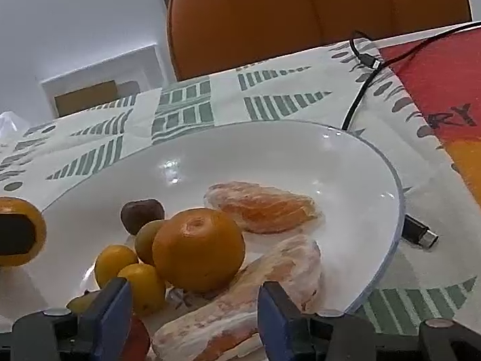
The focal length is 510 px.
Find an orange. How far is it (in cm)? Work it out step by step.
Pixel: (198, 249)
Opposite edges: (159, 229), (239, 269)
Size in pixels = sqrt((239 - 159)^2 + (269 - 229)^2) = 89 px
True size ≈ 4.1 cm
Distance = focal length * true size / size in pixels = 510 * 4.1 / 89 = 23.5 cm
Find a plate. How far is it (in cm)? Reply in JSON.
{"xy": [334, 166], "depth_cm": 25.9}
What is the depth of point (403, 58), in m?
0.437
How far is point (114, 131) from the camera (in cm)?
47.8
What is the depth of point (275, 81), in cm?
45.9
